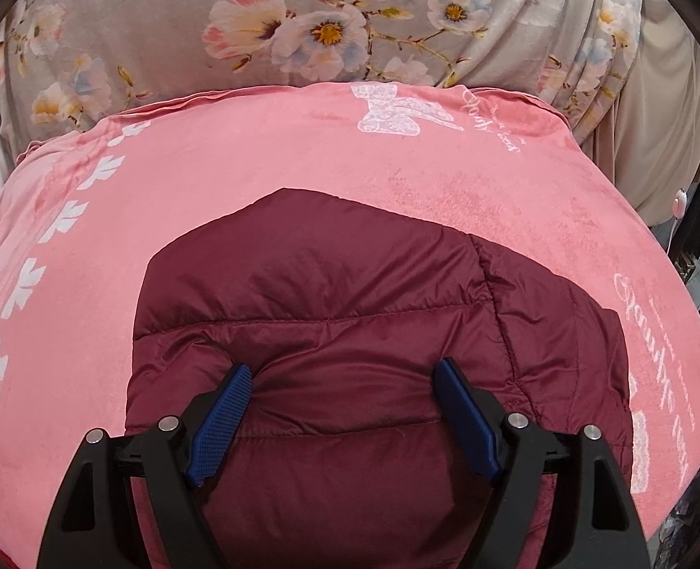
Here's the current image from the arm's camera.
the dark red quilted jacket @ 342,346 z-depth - 0.11 m
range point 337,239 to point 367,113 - 0.46 m
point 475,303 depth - 0.13 m
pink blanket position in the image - 202,178
